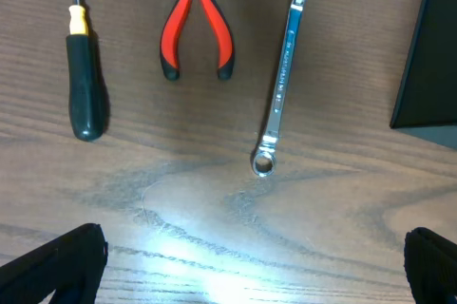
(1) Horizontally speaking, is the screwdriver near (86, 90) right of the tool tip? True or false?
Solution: False
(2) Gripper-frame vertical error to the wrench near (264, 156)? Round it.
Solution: The gripper's vertical error to the wrench near (264, 156), expressed in its own frame, is 2in down.
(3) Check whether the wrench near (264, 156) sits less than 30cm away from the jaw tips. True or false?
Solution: True
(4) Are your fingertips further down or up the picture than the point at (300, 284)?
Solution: The fingertips are further up in the picture.
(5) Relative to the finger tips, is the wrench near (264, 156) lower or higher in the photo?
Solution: In the photo, the wrench near (264, 156) appears higher than the finger tips.
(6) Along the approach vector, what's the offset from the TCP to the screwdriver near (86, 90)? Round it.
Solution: Moving straight along its axis, the tool tip reaches the level of the screwdriver near (86, 90) after 5in.
